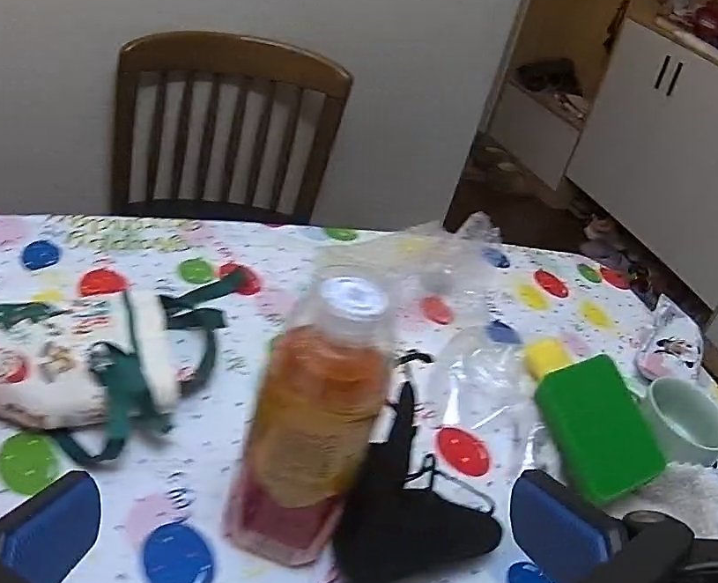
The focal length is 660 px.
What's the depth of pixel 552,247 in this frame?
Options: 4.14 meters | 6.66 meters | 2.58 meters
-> 2.58 meters
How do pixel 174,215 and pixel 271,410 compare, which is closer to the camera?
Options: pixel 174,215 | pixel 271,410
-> pixel 271,410
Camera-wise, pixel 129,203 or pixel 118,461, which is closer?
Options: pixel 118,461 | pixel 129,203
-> pixel 118,461
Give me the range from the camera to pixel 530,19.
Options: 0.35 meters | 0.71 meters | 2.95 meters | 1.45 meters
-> 2.95 meters
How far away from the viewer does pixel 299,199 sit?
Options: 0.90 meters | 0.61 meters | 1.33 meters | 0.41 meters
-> 1.33 meters
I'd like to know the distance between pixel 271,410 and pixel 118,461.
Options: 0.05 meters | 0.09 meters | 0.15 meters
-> 0.15 meters
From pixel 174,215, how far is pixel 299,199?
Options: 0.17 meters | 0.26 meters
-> 0.26 meters
